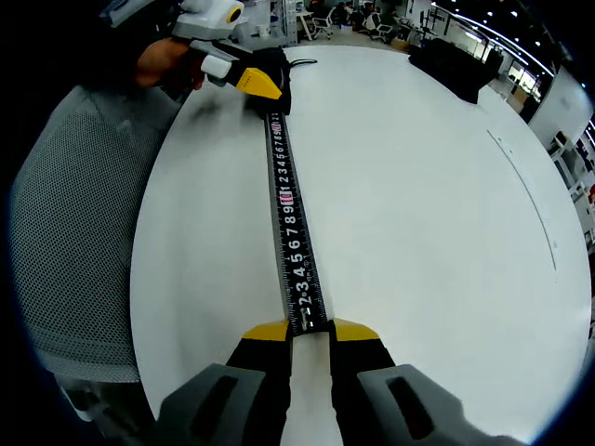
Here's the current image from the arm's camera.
What distance separates the case at x=271, y=70 from the camera (cm)?
16.8cm
Any idea how far the surface at x=424, y=265 is from the case at x=271, y=70 (cm)?
25.1cm
What depth does the camera see the surface at x=244, y=193 at (cm)?
17.2cm
